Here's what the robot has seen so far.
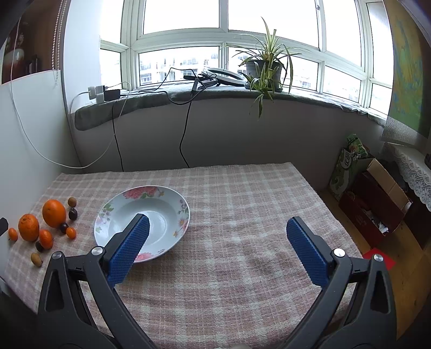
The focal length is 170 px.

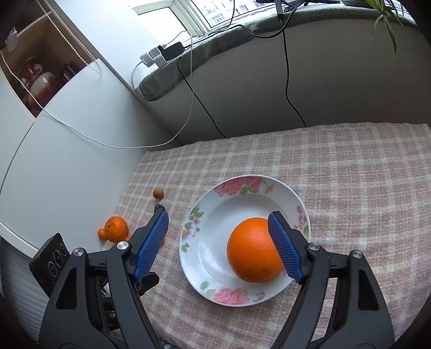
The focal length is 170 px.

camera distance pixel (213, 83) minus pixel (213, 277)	7.6 inches
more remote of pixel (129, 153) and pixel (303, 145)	Pixel (129, 153)
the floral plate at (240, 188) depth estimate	9.5 inches
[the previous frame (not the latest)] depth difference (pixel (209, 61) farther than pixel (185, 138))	21.5 inches
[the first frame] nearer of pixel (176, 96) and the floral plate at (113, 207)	The floral plate at (113, 207)
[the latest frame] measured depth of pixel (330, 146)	8.7 inches
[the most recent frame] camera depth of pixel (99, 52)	14.0 inches
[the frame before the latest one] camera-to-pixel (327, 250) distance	2.5 inches
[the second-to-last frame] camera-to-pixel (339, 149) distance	24.1 inches
